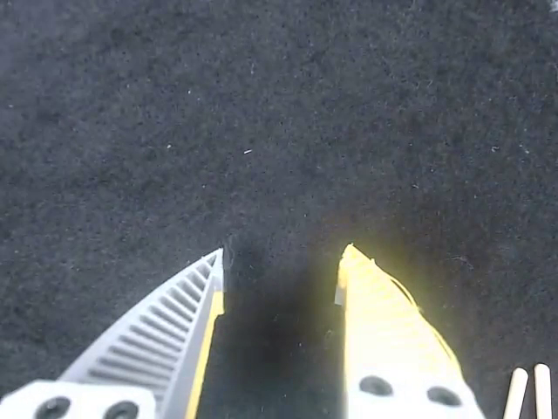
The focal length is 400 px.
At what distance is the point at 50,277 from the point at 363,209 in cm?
11.3

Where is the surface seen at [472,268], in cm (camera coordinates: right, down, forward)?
(8.1, 2.6, 15.9)

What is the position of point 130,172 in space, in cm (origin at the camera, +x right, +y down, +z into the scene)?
(-4.7, -1.1, 13.5)

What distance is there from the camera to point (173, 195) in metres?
0.138

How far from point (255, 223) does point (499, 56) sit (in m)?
0.108

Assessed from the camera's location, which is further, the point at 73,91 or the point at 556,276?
the point at 556,276

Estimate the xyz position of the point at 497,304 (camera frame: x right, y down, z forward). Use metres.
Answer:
(0.093, 0.041, 0.163)

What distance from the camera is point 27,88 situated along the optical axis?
0.126 meters

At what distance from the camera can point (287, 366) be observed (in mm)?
155

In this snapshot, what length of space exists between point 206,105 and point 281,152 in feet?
0.100

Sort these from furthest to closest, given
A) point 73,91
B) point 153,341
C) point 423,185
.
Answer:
point 423,185
point 73,91
point 153,341

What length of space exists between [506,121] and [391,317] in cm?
9.9

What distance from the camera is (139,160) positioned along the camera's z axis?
0.442 ft

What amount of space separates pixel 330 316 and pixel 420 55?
10.2cm

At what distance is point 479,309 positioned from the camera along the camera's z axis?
0.163 metres

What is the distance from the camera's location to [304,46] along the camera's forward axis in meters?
0.136

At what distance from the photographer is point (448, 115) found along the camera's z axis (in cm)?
14.7

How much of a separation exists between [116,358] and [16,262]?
0.077 meters

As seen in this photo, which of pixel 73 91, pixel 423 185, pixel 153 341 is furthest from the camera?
pixel 423 185

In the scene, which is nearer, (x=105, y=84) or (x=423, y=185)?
(x=105, y=84)

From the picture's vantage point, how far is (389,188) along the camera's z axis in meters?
0.148

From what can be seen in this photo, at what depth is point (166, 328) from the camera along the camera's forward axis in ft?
0.297

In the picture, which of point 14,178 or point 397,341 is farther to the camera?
point 14,178
